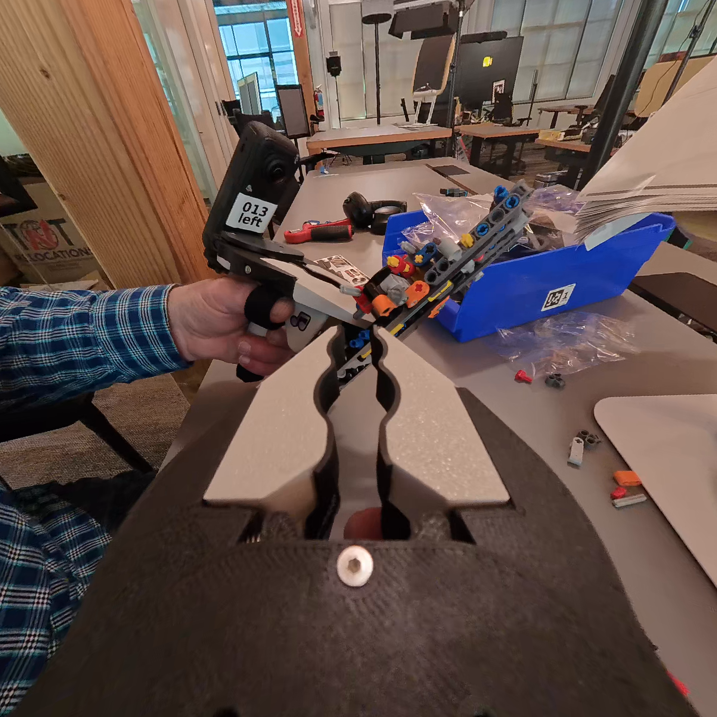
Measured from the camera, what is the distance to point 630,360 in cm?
32.3

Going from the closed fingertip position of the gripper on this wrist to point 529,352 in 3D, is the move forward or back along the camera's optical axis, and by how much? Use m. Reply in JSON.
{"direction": "forward", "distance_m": 0.186}

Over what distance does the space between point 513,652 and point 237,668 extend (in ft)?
0.121

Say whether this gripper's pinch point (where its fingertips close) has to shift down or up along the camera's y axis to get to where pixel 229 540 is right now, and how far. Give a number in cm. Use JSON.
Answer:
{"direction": "down", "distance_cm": 4.9}

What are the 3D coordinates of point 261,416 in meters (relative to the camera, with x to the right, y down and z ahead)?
(-0.027, 0.016, 0.083)

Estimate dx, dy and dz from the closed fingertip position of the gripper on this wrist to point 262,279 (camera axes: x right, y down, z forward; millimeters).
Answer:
(-69, -41, 61)

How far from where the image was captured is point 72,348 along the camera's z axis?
27.3cm

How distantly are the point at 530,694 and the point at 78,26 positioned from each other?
70.2 centimetres

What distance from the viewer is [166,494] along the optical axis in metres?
0.064

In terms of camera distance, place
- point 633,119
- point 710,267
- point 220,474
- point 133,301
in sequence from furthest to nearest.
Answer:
point 633,119 > point 710,267 > point 133,301 > point 220,474

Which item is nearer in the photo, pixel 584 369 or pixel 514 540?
pixel 514 540

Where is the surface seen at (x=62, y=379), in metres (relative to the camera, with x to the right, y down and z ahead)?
(-0.282, 0.020, 0.286)

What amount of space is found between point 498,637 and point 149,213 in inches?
26.92

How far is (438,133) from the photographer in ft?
5.022

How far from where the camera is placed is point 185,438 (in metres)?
0.287

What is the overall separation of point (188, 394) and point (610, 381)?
0.871 meters

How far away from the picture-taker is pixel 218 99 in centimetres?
414.5

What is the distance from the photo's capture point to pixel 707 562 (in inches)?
7.17

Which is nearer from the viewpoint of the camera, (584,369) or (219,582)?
(219,582)

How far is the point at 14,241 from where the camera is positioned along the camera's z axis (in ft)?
6.891

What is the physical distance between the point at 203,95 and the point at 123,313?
206.45 inches

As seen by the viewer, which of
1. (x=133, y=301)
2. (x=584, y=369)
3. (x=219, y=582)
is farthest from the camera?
(x=584, y=369)

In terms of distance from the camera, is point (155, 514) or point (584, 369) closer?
point (155, 514)

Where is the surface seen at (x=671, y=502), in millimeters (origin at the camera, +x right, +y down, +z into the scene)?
(218, 100, 209)

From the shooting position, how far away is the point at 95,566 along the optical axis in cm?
27.6

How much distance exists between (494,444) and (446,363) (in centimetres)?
27.3

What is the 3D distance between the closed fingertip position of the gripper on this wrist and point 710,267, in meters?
0.639
